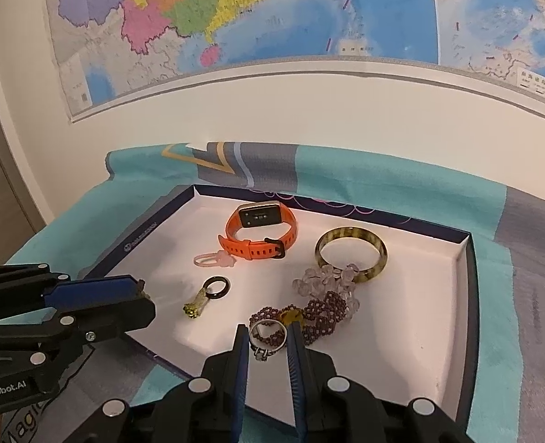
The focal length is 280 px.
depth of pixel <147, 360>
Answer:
around 16.9 cm
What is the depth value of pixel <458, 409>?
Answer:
around 9.7 cm
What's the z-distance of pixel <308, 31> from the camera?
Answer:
around 25.8 cm
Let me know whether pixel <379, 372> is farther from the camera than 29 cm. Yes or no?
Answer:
no
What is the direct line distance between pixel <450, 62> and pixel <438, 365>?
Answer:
around 27.2 cm
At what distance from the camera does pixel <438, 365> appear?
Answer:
around 13.8 cm
